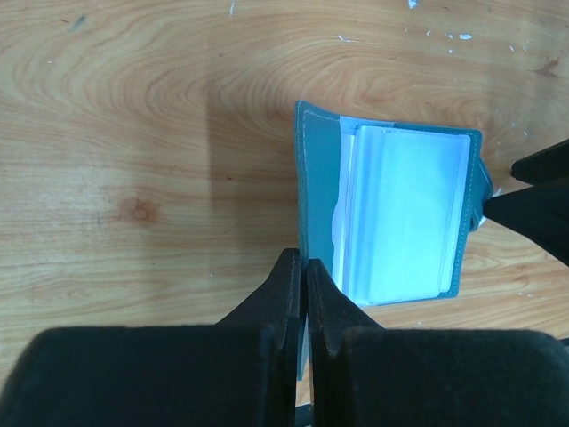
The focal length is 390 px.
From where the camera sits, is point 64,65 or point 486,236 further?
point 486,236

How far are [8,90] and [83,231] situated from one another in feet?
0.192

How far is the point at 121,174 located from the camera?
16.5 cm

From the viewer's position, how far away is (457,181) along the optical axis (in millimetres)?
214

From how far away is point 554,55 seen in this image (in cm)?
23.8

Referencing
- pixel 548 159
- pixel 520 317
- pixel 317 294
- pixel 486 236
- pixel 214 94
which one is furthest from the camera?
pixel 520 317

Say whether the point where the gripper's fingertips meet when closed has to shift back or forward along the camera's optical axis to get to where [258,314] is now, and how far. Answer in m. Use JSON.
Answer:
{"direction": "back", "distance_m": 0.061}

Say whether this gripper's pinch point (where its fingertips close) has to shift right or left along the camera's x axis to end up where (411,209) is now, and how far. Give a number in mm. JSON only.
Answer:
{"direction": "right", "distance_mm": 61}

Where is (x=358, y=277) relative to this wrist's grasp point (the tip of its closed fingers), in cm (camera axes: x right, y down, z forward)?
(3.1, 1.5, 5.6)

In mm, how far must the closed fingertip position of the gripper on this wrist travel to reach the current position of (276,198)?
51

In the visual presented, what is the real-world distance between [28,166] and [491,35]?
0.806 ft

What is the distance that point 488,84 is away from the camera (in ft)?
0.733

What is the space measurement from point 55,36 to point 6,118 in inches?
1.40

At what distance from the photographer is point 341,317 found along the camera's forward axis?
86mm

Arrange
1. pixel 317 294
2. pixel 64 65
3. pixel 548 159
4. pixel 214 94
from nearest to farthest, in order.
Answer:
pixel 317 294
pixel 64 65
pixel 214 94
pixel 548 159

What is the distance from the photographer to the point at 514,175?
0.239 metres

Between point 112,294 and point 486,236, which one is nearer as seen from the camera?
point 112,294

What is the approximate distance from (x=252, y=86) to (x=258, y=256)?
8.1cm

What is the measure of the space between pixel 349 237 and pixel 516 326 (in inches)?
6.75

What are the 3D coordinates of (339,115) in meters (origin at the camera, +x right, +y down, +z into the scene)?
(0.027, -0.048, 0.186)

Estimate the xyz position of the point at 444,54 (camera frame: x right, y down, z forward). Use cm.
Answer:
(8.9, -8.9, 20.9)

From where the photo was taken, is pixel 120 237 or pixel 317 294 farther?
pixel 120 237

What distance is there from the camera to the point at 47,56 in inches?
5.86

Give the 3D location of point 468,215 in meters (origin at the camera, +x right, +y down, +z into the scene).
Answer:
(0.109, 0.001, 0.220)

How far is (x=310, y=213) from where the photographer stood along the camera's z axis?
0.161m

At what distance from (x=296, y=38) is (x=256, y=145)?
53 mm

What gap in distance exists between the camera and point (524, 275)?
26.6 cm
